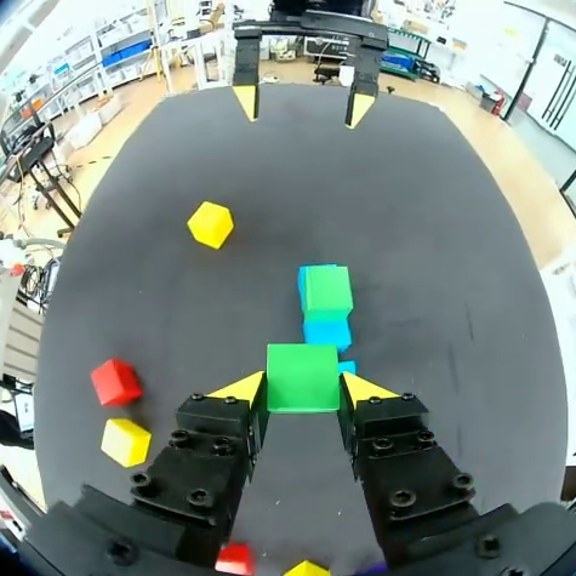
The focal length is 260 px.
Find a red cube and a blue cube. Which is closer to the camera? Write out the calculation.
Red cube: pixel (114, 381), depth ≈ 14.6 cm
Blue cube: pixel (319, 332), depth ≈ 18.1 cm
Comparison: 14.6 < 18.1
Closer to the camera: red cube
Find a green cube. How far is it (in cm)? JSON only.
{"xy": [302, 370], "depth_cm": 9.7}
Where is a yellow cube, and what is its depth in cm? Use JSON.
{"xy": [211, 224], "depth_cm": 21.9}
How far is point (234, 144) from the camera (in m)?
0.321
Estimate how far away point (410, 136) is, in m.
0.372
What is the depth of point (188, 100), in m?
0.403
